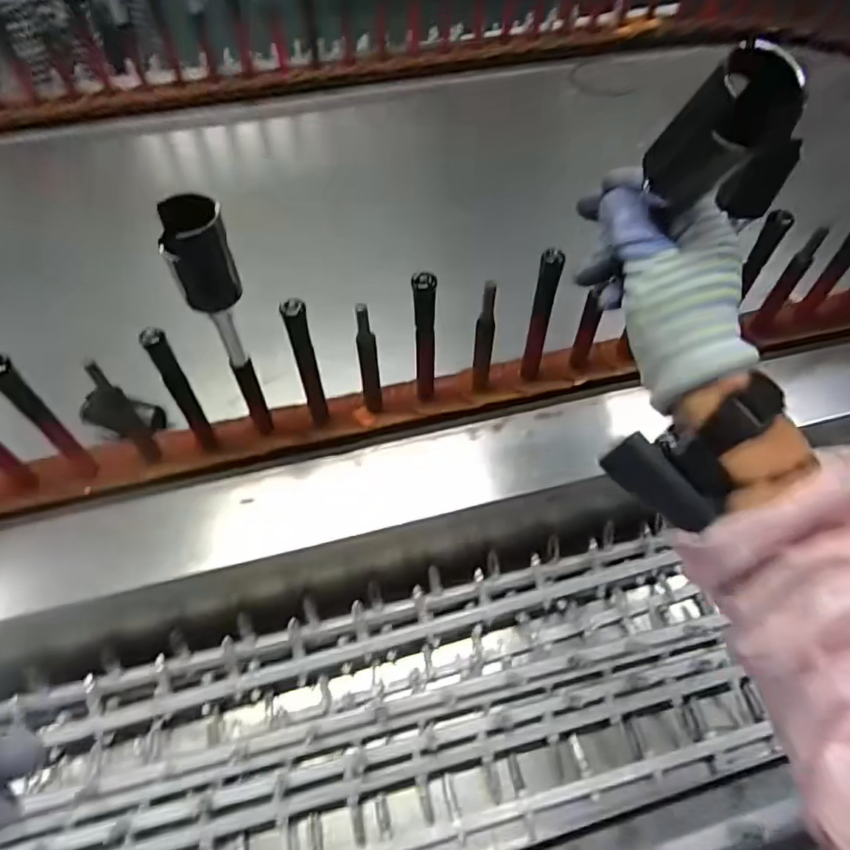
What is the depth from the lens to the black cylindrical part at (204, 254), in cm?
37.8
